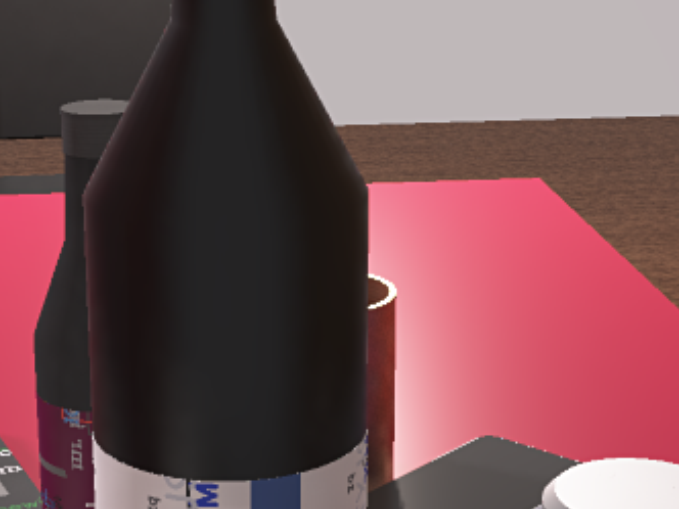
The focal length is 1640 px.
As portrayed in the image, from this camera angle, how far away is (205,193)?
18.31 inches

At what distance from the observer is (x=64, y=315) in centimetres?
64.0

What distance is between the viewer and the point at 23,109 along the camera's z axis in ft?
8.491

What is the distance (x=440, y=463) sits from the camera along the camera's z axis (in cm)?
86.2

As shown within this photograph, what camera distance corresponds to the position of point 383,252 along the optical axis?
126.3 centimetres

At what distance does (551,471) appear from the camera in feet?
2.801

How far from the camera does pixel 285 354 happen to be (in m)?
0.478
